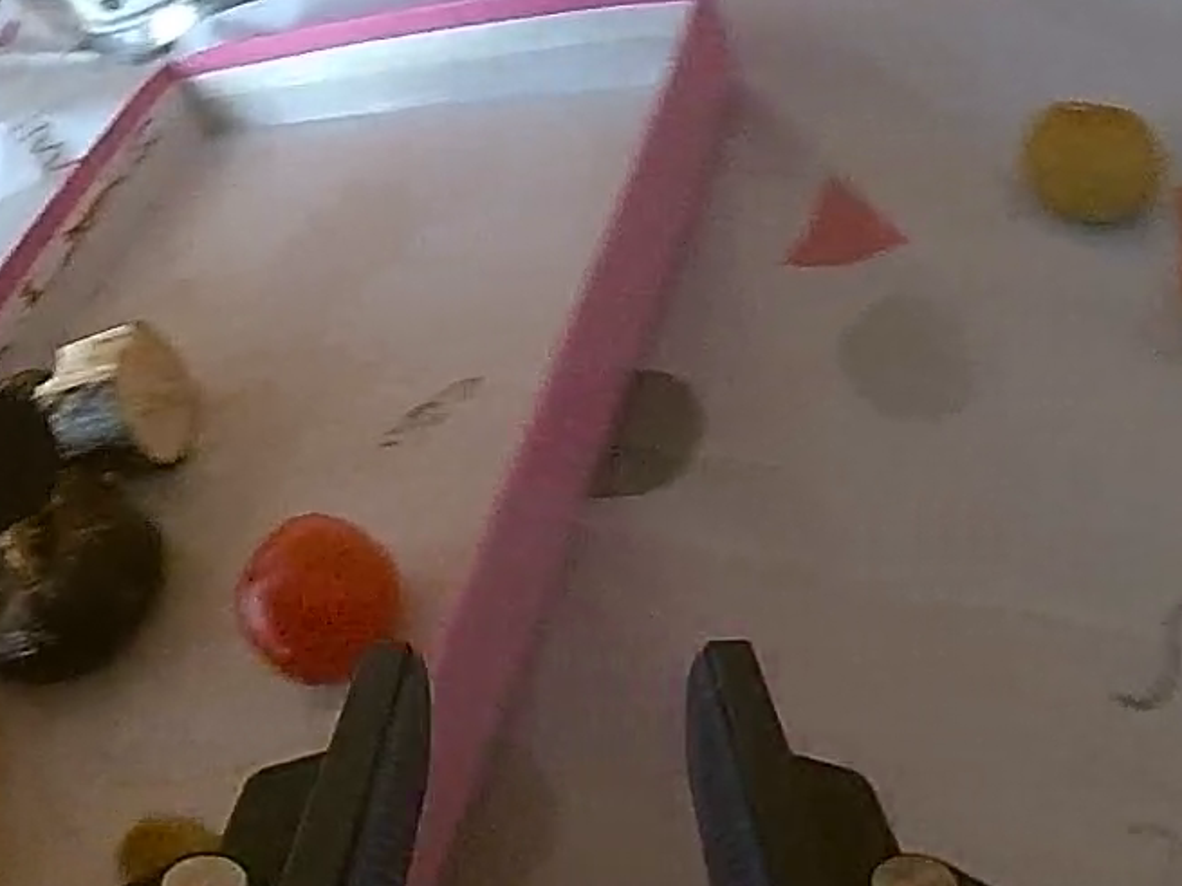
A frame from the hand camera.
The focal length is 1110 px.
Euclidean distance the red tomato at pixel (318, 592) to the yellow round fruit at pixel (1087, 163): 166 mm
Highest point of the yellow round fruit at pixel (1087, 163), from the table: 17 mm
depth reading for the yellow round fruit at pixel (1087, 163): 199 mm
